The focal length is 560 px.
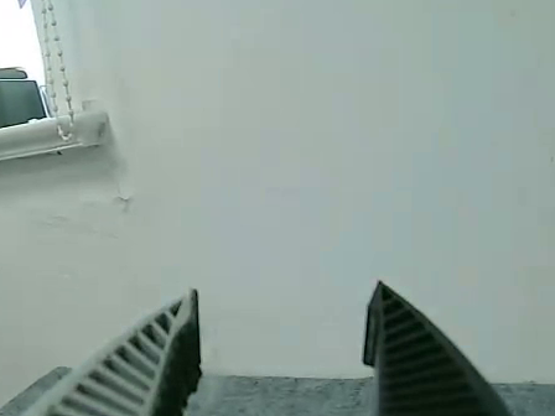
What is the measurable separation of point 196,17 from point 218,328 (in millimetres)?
289

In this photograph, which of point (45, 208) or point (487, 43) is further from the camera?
point (45, 208)

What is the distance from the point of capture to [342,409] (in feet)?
1.510

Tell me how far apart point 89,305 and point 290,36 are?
0.349m

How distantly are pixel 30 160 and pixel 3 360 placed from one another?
9.92 inches

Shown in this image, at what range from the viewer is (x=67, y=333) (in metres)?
0.609

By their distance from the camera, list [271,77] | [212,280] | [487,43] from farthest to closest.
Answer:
1. [212,280]
2. [271,77]
3. [487,43]

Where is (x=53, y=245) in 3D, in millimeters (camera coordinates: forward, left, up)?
(587, 237, -40)

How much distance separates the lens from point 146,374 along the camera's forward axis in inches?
3.79

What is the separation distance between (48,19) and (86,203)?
0.584 feet

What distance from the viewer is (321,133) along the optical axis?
46.7 cm

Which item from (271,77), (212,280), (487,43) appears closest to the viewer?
(487,43)

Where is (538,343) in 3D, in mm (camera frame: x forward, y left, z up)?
(449, -205, -107)

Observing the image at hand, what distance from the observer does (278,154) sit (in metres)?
0.483

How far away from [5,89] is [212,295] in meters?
0.305

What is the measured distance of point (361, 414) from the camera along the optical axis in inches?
17.62

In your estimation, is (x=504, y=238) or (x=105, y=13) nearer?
(x=504, y=238)

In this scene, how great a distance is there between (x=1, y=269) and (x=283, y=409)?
0.357 m

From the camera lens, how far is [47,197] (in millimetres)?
572

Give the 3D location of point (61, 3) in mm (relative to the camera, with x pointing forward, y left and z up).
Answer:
(512, 200, 190)

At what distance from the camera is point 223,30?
472 mm

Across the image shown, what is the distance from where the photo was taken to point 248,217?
0.507 meters

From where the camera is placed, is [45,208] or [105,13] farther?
[45,208]
